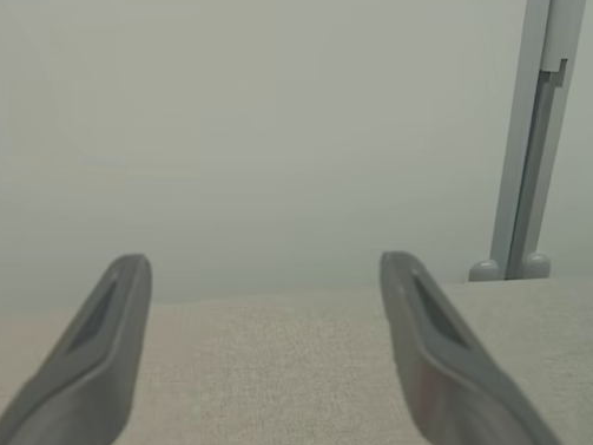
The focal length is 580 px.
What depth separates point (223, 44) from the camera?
25.78 inches

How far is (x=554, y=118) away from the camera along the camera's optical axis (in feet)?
2.462

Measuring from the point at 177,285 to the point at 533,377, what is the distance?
501 mm

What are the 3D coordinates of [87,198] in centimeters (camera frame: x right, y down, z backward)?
(-25.6, -2.9, -69.9)

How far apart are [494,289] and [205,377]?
0.256 metres

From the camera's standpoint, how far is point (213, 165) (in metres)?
0.706

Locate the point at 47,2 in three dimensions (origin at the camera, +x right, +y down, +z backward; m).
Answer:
(-0.268, -0.237, -0.611)

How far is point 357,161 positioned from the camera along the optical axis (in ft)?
2.392

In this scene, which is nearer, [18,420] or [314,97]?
[18,420]

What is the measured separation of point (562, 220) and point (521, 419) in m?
0.817

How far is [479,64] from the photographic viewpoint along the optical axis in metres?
0.702

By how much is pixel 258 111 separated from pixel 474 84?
0.868 feet

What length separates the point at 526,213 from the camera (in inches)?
31.64

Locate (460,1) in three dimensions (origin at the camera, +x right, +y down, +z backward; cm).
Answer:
(18.7, -25.4, -67.1)

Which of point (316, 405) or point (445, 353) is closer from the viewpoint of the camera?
point (445, 353)

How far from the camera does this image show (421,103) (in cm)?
71.2

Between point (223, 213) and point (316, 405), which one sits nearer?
point (316, 405)

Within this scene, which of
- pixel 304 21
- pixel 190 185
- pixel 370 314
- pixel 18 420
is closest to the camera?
pixel 18 420

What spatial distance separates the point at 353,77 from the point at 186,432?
0.484 meters

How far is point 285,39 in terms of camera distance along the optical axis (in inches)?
26.06

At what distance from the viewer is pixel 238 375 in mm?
372

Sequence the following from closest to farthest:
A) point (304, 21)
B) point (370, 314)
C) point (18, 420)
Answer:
point (18, 420)
point (370, 314)
point (304, 21)

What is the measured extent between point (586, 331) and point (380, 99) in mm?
380
